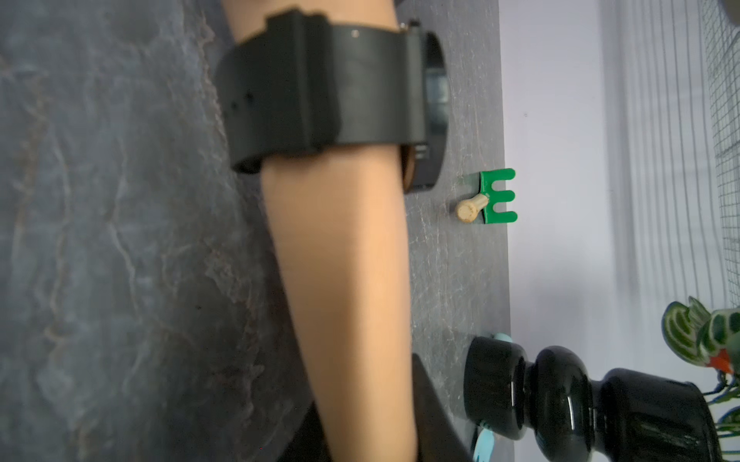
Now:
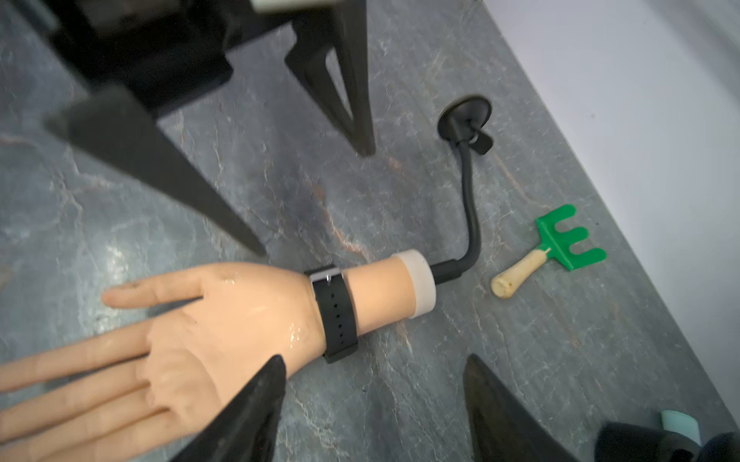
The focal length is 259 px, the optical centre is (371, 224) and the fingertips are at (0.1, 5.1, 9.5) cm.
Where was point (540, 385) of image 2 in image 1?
[456, 301]
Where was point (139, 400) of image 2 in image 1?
out of view
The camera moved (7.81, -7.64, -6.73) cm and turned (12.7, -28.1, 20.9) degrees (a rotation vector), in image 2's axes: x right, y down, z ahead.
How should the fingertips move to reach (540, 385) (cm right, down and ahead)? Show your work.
Match in image 1: (456, 301)
Lens distortion: small
Corrected for the turn = (456, 301) rotated by (-12.7, 28.1, -20.9) degrees = (717, 331)
Shift in x = 717 - 540 = 177 px
Pixels from centre = 717 - 371 = 346 px
Depth = (focal length · move right - pixels from centre · move ahead) / shift = (259 · 7.81 - 346 · (-6.73)) / 177 = (2022.79 - (-2328.58)) / 177 = 4351.37 / 177 = 24.6 cm
Right of the camera ≈ 16.1 cm
Down from the camera ≈ 14.3 cm
Offset = (right, down, depth) - fingertips = (16.1, 14.3, 24.6) - (0.1, 5.1, 9.5) = (16.0, 9.2, 15.1) cm
Would the fingertips close on that exact spot? no
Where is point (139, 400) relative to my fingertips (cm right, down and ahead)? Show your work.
Match in image 1: out of view, so can't triangulate
Estimated depth ≈ 14.5 cm
Right of the camera ≈ -13.1 cm
Down from the camera ≈ 9.2 cm
Offset = (right, down, depth) - fingertips = (-13.1, 9.2, 14.5) - (0.1, 5.1, 9.5) = (-13.2, 4.1, 5.0) cm
Would the fingertips close on that exact spot? no
